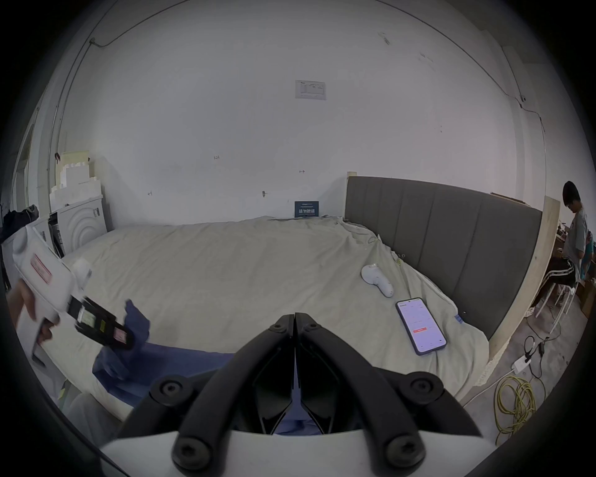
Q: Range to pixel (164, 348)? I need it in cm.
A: 24.9 cm
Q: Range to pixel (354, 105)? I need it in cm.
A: 103.8 cm
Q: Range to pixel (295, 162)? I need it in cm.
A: 116.3 cm
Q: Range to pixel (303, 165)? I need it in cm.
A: 117.6 cm
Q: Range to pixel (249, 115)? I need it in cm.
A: 100.8 cm
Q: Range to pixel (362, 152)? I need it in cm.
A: 117.4 cm
